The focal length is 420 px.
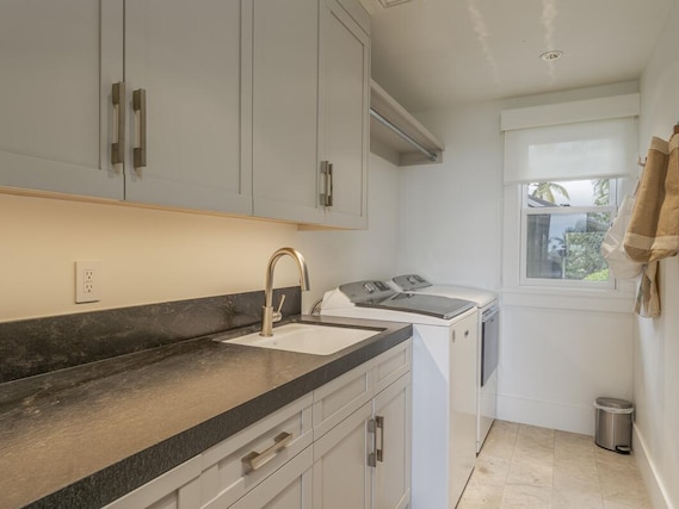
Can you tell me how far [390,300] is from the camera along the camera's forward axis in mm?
2389

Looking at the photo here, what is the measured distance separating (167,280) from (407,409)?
124 centimetres

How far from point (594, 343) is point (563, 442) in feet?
2.37

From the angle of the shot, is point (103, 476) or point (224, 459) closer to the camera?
point (103, 476)

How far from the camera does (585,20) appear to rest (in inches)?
86.5

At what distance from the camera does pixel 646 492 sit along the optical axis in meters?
2.31

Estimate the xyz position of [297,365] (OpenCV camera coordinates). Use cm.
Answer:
(-12, 33, 124)

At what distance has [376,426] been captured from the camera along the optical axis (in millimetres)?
1640

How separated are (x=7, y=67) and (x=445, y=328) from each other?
5.87 ft

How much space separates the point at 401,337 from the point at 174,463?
4.19ft

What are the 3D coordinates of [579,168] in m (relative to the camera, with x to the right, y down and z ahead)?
(1.70, -0.61, 3.03)

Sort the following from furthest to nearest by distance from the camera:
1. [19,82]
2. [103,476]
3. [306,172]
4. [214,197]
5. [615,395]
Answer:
[615,395], [306,172], [214,197], [19,82], [103,476]

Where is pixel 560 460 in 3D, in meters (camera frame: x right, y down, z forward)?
(1.38, 1.29, 2.68)

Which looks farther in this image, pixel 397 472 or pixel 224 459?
pixel 397 472

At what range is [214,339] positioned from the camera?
1.59 metres

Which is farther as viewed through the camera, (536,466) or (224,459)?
(536,466)

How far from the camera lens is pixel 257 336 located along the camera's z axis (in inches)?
67.2

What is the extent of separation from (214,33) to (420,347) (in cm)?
156

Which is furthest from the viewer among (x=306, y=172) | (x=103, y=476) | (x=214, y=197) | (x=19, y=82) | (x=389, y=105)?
(x=389, y=105)

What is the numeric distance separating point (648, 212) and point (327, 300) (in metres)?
1.50

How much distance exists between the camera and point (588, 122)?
3.01 meters

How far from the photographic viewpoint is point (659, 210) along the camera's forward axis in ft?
5.79

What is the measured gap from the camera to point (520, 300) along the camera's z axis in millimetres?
3239
